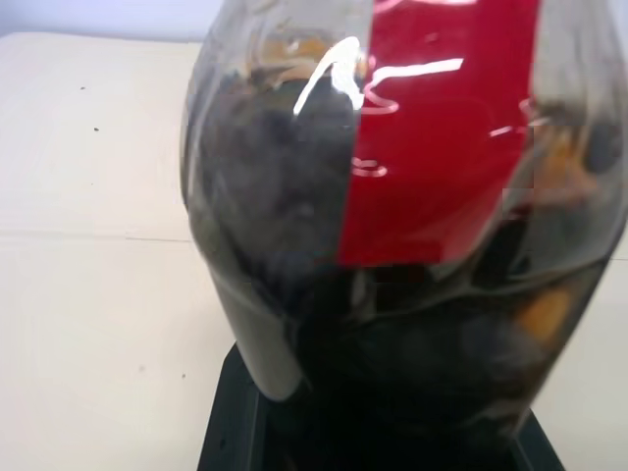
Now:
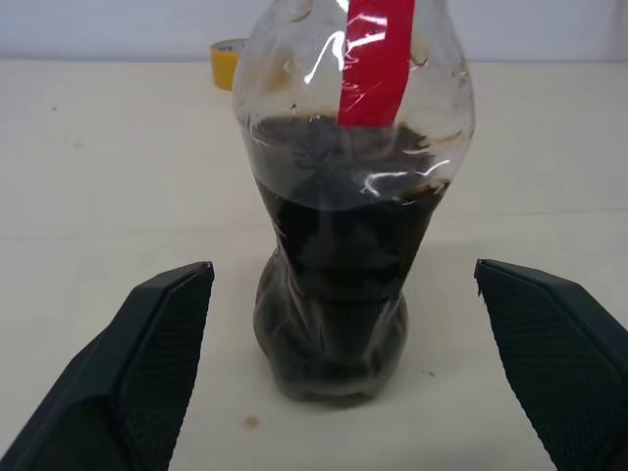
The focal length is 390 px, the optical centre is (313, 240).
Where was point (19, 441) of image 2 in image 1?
on the gripper
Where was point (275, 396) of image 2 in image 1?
hidden
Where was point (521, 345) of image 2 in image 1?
on the gripper
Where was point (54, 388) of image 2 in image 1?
on the gripper
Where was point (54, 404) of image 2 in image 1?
on the gripper
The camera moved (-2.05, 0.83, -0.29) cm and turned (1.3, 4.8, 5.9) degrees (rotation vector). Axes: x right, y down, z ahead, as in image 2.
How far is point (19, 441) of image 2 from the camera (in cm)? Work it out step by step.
Same point in image 1: it moves with the camera, so can't triangulate
Estimated depth ≈ 5.3 cm
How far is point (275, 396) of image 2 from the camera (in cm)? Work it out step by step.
Same point in image 1: hidden, so can't triangulate
Estimated depth ≈ 13.9 cm
